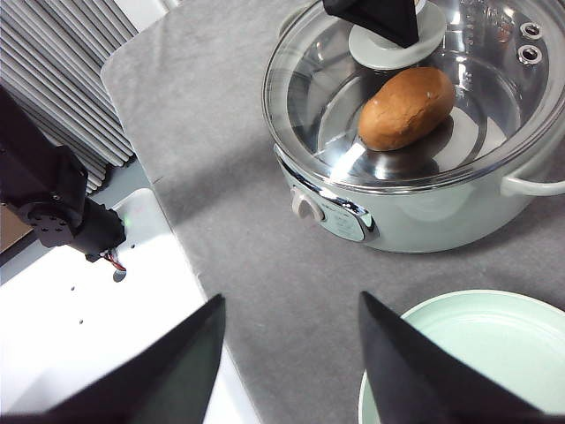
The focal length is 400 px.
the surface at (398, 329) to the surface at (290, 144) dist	25.6 centimeters
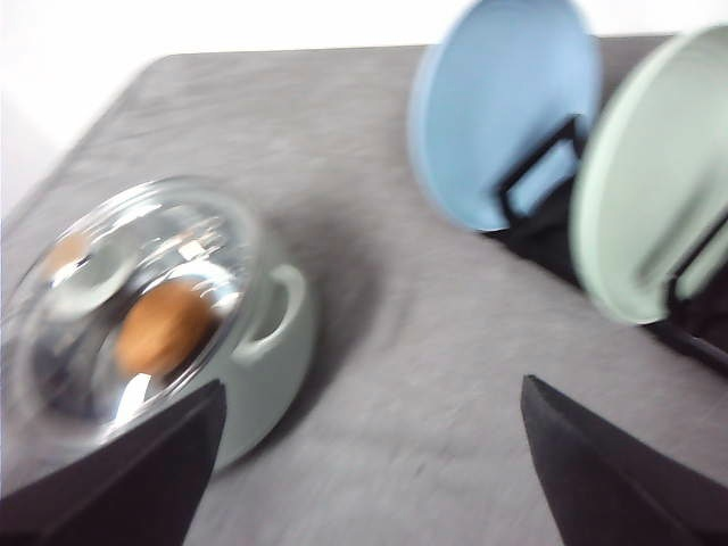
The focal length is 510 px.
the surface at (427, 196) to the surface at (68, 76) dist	90.1 centimeters
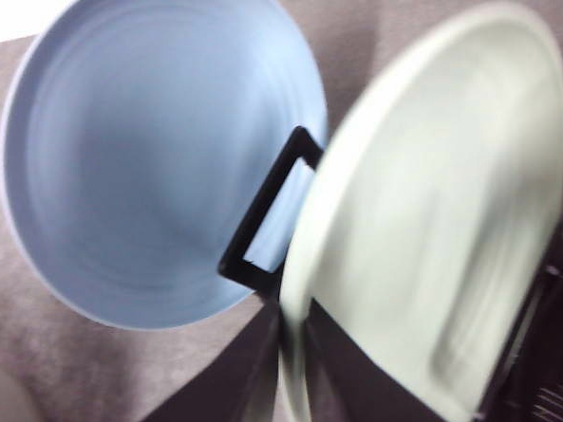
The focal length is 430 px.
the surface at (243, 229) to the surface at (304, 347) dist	14.8 centimeters
